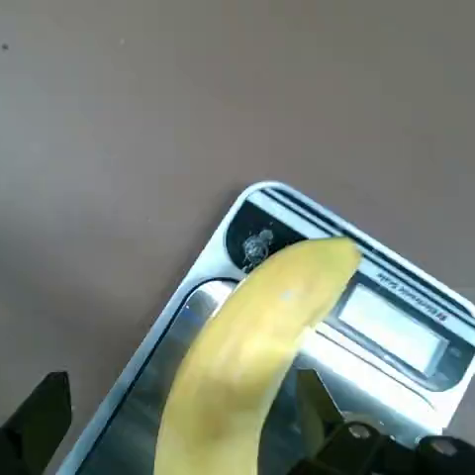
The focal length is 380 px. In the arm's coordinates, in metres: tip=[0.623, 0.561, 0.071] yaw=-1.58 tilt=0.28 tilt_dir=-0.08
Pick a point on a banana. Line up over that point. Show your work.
Banana: at (249, 366)
Where the gripper would land: (186, 373)
Offset right in the image ≈ 0.026 m
Offset up in the image ≈ 0.003 m
Image right, in the arm's axes = (cos(yaw), sin(yaw)) = (cos(-1.58), sin(-1.58)) = (-0.009, -1.000)
Image up, in the arm's axes = (-sin(yaw), cos(yaw)) = (1.000, -0.009)
Move = offset right · image right + offset up · image up = 0.026 · (-0.009, -1.000) + 0.003 · (1.000, -0.009) = (0.003, -0.026) m
New position = tip + move = (0.623, 0.561) + (0.003, -0.026) = (0.626, 0.535) m
Length of the move = √(0.003² + (-0.026)²) = 0.026 m
Lined up before moving (within 0.02 m)? 0.026 ≥ 0.02, so no
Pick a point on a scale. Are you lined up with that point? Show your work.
Scale: at (385, 332)
Where the gripper would land: (186, 373)
Offset right in the image ≈ 0.098 m
Offset up in the image ≈ 0.013 m
Image right, in the arm's axes = (cos(yaw), sin(yaw)) = (cos(-1.58), sin(-1.58)) = (-0.009, -1.000)
Image up, in the arm's axes = (-sin(yaw), cos(yaw)) = (1.000, -0.009)
Move = offset right · image right + offset up · image up = 0.098 · (-0.009, -1.000) + 0.013 · (1.000, -0.009) = (0.012, -0.098) m
New position = tip + move = (0.623, 0.561) + (0.012, -0.098) = (0.635, 0.463) m
Length of the move = √(0.012² + (-0.098)²) = 0.099 m
Lined up (within 0.02 m)? 0.099 ≥ 0.02, so no
